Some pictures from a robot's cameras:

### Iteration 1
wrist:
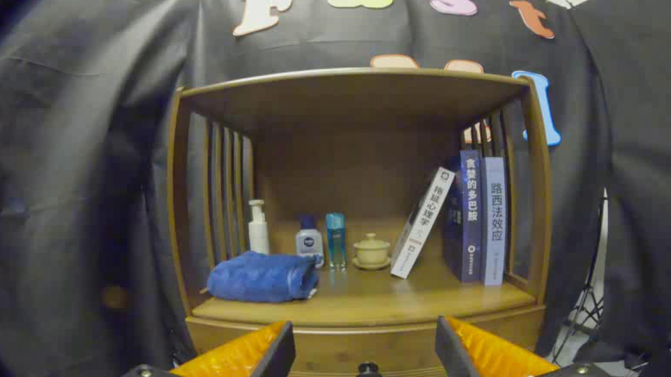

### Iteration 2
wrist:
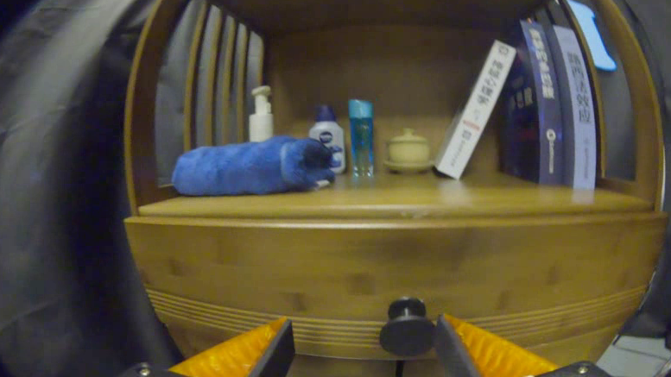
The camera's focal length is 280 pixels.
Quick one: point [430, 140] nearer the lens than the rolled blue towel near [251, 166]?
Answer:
No
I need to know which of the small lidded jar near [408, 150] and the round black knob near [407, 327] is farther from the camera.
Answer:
The small lidded jar
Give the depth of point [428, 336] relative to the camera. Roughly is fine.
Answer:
Roughly 6 inches
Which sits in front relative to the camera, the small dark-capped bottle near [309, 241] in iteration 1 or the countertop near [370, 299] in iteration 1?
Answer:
The countertop
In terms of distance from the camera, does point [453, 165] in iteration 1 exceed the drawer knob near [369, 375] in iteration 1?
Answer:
Yes
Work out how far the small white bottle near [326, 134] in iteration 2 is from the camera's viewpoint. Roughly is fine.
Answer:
Roughly 18 inches
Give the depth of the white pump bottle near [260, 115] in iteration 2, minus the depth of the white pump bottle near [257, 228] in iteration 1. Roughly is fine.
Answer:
-5 inches
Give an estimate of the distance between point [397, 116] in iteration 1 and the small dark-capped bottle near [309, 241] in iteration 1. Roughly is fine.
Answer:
Roughly 14 inches
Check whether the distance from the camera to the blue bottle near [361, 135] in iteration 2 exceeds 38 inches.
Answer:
No
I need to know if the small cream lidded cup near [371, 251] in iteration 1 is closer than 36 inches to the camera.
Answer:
Yes
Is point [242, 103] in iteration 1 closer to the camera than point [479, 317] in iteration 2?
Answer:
No
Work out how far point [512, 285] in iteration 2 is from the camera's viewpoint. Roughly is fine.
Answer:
Roughly 7 inches
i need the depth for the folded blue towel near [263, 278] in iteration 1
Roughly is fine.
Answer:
Roughly 16 inches
